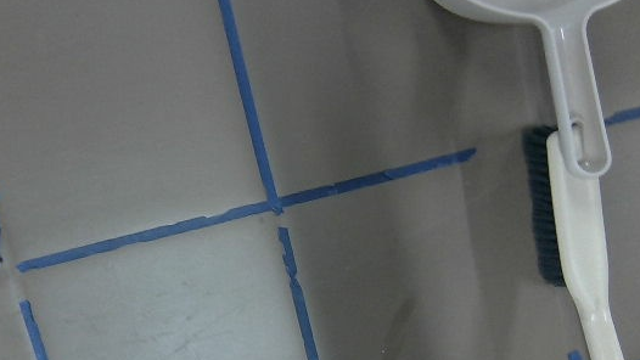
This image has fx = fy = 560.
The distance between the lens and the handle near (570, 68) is 44 centimetres.
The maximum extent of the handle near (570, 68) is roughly 12 centimetres.
